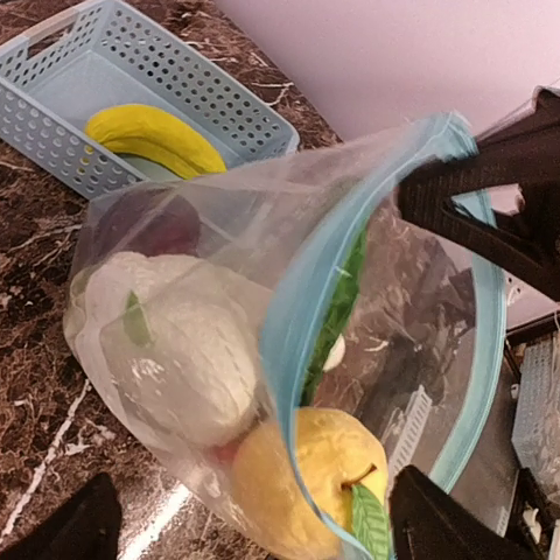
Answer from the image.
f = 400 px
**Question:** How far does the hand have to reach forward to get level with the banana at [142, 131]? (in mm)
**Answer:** Around 314 millimeters forward.

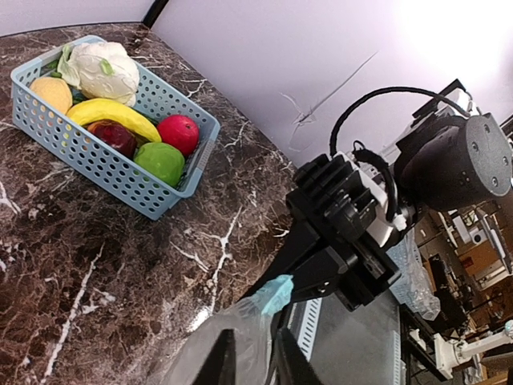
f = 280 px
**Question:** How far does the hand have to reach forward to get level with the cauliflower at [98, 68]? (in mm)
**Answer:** Around 268 millimeters forward.

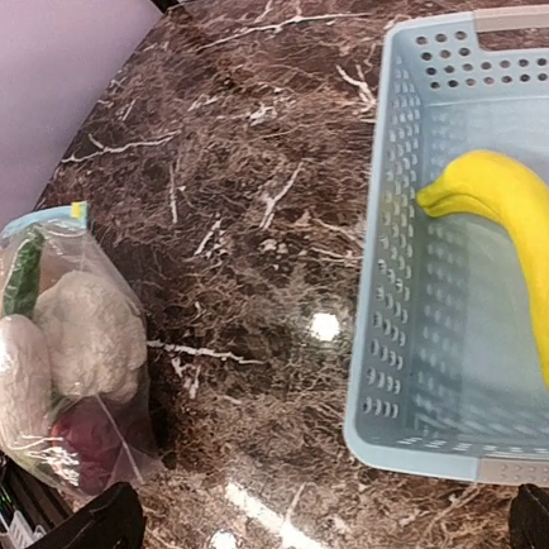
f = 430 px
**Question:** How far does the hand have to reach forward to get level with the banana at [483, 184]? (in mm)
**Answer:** Around 175 millimeters forward.

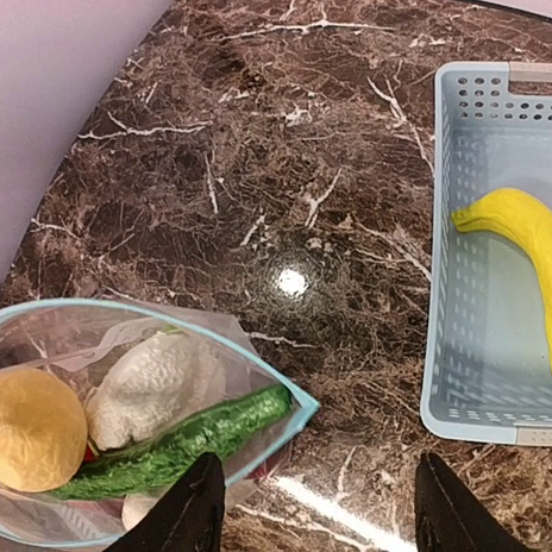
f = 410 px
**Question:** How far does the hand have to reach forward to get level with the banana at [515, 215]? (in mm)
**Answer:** Around 208 millimeters forward.

